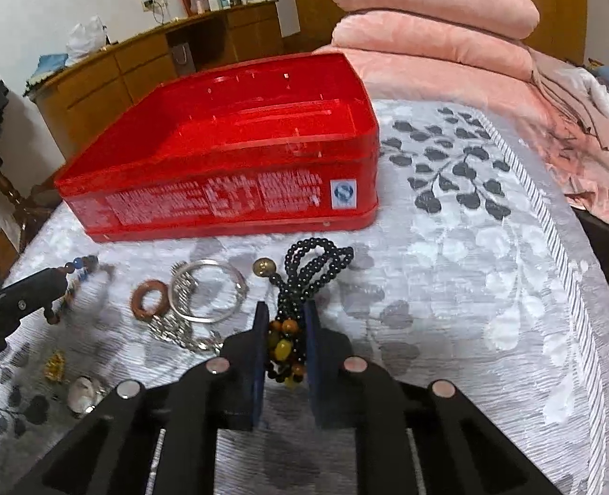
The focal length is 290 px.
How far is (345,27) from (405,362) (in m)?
0.913

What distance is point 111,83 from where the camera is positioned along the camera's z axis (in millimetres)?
1095

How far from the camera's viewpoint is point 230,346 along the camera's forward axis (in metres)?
0.088

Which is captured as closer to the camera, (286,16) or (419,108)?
(419,108)

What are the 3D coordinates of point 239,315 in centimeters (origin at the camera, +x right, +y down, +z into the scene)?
(-3.6, 3.8, 15.7)

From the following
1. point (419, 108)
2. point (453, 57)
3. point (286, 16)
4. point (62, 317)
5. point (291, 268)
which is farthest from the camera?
point (286, 16)

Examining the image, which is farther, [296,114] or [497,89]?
[497,89]

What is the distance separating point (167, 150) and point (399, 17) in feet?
2.418

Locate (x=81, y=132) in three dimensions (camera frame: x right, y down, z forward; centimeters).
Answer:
(-111.6, -57.9, 105.6)

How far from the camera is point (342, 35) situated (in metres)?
0.706

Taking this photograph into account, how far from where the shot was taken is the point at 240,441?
110mm

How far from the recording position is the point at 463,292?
14.8 centimetres

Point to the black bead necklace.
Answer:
(317, 261)

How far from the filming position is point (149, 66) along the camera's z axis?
49.52 inches

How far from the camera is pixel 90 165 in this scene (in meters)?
0.207

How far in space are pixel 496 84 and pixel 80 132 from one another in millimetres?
1714

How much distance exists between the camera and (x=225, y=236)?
198 millimetres

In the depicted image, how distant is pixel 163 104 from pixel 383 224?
0.324 meters
